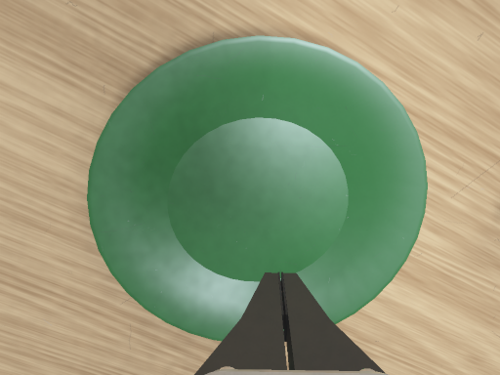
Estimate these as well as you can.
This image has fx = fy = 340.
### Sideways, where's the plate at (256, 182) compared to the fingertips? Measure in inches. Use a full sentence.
With respect to the gripper tips, the lateral displacement of the plate is 0.4 inches left.

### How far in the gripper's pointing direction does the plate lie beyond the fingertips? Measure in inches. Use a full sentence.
Moving straight along its axis, the tool tip reaches the level of the plate after 4.2 inches.

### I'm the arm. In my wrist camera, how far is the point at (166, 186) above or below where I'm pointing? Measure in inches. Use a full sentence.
Viewed through the wrist-mounted camera, the point at (166, 186) is displaced vertically from the gripper's boresight by 0.1 inches up.

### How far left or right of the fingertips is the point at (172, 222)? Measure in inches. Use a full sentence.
Seen from the wrist camera, the point at (172, 222) is offset from the fingertips by 2.8 inches left.

